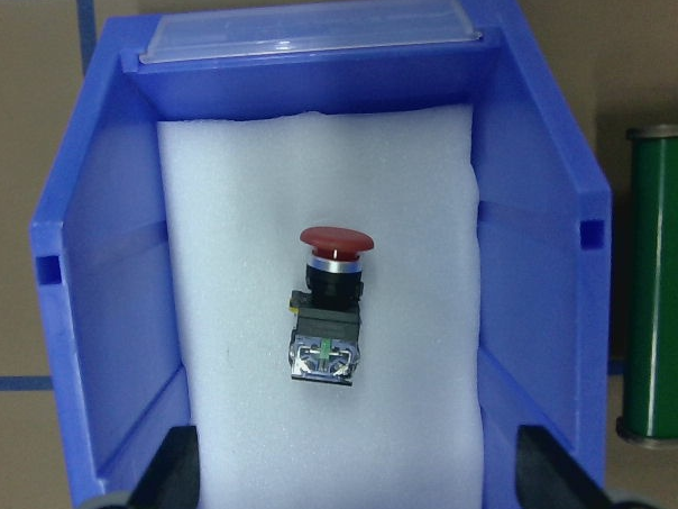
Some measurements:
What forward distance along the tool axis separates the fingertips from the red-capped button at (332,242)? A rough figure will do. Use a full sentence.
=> Moving straight along its axis, the tool tip reaches the level of the red-capped button at (332,242) after 11 centimeters.
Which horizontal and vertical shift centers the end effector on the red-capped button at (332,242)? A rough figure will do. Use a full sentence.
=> To center the red-capped button at (332,242) on the tool axis, the gripper moves 1 centimeter to the left and 5 centimeters up.
